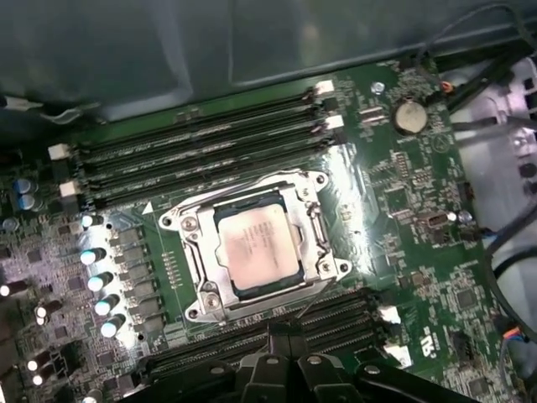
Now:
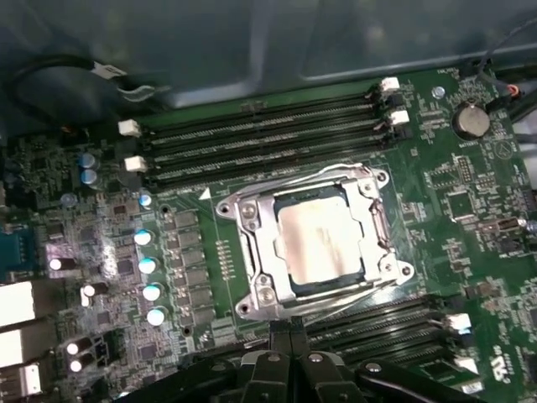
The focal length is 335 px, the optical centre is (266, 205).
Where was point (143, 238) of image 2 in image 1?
[88, 258]
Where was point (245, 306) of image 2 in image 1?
[194, 311]
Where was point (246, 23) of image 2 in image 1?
[158, 51]
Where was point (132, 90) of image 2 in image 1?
[57, 115]
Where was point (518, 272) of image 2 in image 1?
[450, 259]
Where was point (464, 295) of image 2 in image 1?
[398, 284]
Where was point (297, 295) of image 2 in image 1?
[241, 299]
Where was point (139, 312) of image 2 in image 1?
[94, 324]
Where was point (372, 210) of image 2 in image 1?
[310, 214]
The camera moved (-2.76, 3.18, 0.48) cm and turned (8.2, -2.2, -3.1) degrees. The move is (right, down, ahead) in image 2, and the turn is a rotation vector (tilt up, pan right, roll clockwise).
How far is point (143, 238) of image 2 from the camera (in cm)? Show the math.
Same point in image 1: (88, 258)
Lens distortion: small
Corrected for the turn = (88, 258) rotated by (-8.2, 2.2, 3.1) degrees = (95, 297)
Shift in y = 297 − 238 = 59 px
Pixels from centre = 297 − 205 = 92 px
Depth = (focal length × move down − pixels from centre × move ahead) / shift = (335 × 3.18 − 92 × 0.48) / 59 = (1065.3 − 44.16) / 59 = 1021.14 / 59 = 17.3 cm
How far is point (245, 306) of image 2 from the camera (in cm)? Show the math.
Same point in image 1: (194, 311)
Lens distortion: small
Corrected for the turn = (194, 311) rotated by (-8.2, 2.2, 3.1) degrees = (196, 361)
Shift in y = 361 − 306 = 55 px
Pixels from centre = 361 − 205 = 156 px
Depth = (focal length × move down − pixels from centre × move ahead) / shift = (335 × 3.18 − 156 × 0.48) / 55 = (1065.3 − 74.88) / 55 = 990.42 / 55 = 18.0 cm
